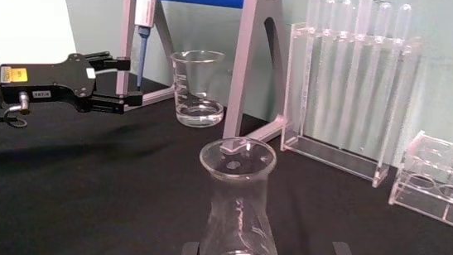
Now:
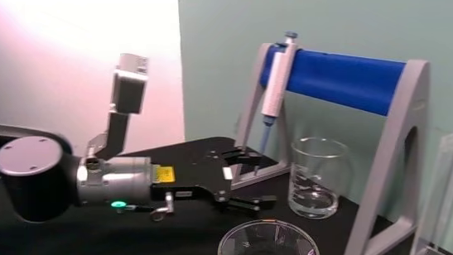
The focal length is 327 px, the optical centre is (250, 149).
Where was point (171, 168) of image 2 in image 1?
[24, 69]
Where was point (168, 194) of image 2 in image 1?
[22, 93]
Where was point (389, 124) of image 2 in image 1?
[244, 16]
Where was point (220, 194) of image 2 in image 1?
[81, 91]
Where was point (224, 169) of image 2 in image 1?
[87, 69]
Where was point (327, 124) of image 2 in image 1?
[211, 40]
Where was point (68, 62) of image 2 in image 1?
out of view
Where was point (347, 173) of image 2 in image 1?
hidden
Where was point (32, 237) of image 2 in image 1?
out of view
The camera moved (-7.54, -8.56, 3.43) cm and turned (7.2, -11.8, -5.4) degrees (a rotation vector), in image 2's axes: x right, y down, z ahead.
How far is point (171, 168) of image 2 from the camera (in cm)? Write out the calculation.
Same point in image 1: (24, 69)
Lens distortion: small
Corrected for the turn = (24, 69) rotated by (-7.2, 11.8, 5.4) degrees = (121, 102)
Shift in y = 102 - 168 = -66 px
Pixels from centre = 102 - 149 = -47 px
Depth = (focal length * move down - pixels from centre * move ahead) / shift = (327 * (-8.56) - (-47) * 3.43) / (-66) = (-2799.12 - (-161.21)) / (-66) = -2637.91 / (-66) = 40.0 cm
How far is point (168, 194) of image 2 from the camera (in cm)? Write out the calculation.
Same point in image 1: (22, 93)
Lens distortion: small
Corrected for the turn = (22, 93) rotated by (-7.2, 11.8, 5.4) degrees = (117, 123)
Shift in y = 123 - 194 = -71 px
Pixels from centre = 123 - 149 = -26 px
Depth = (focal length * move down - pixels from centre * move ahead) / shift = (327 * (-8.56) - (-26) * 3.43) / (-71) = (-2799.12 - (-89.18)) / (-71) = -2709.94 / (-71) = 38.2 cm
